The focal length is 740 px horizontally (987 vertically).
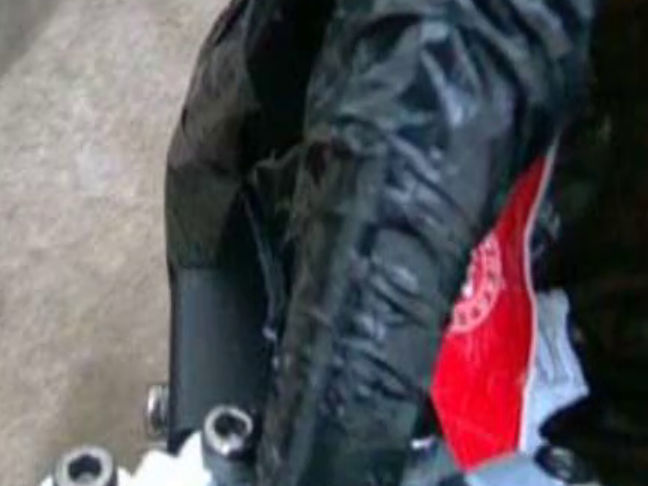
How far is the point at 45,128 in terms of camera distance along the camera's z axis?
2.059ft

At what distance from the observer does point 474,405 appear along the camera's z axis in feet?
0.91

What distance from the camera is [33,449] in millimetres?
495

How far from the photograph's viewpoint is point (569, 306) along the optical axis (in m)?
0.30

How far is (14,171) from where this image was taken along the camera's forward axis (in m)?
0.59

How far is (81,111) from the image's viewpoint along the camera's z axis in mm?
657

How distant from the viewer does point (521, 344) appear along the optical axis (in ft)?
0.95

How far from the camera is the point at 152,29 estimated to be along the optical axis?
29.54 inches

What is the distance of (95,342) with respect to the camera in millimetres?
557
